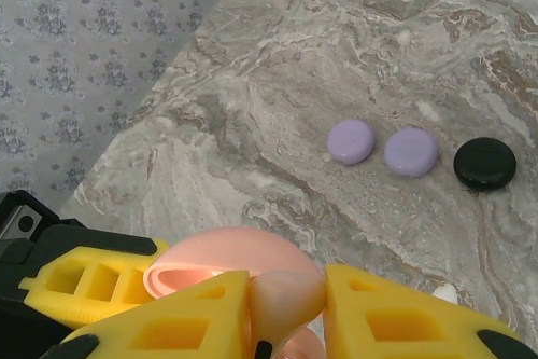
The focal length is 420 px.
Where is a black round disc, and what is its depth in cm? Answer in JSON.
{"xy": [485, 165], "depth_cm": 35.2}
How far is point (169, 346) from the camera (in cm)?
7.3
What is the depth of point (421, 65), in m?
0.462
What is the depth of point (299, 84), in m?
0.533
